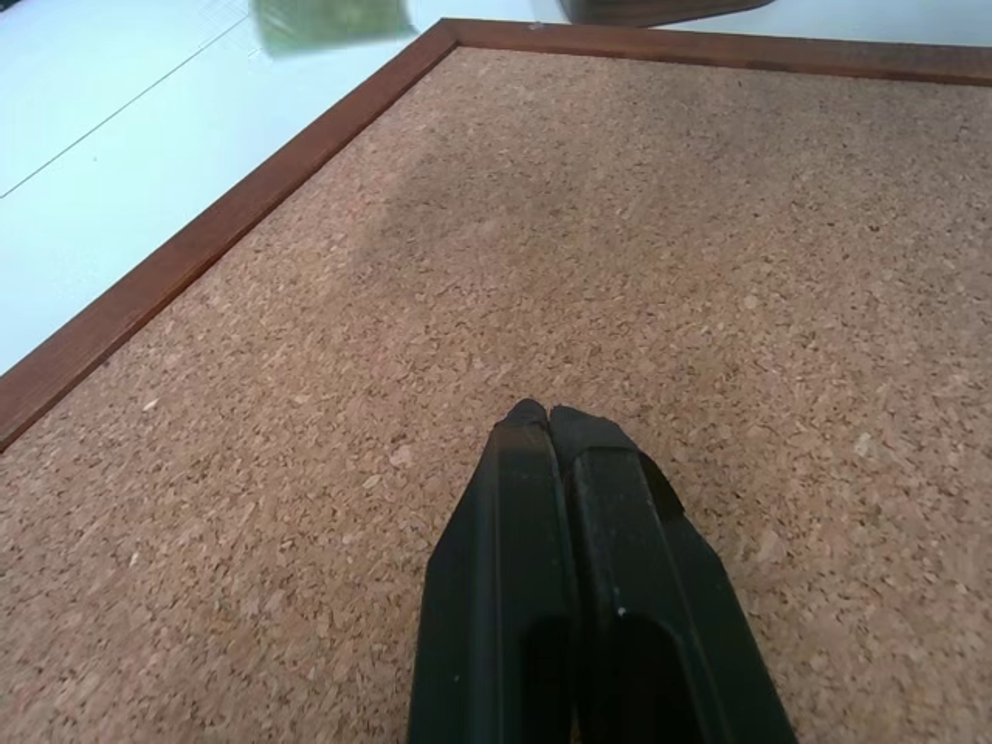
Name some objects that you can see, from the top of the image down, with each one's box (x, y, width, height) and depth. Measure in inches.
1. dark brown object: [0, 20, 992, 431]; 5.2 in
2. cork board: [0, 48, 992, 694]; 4.8 in

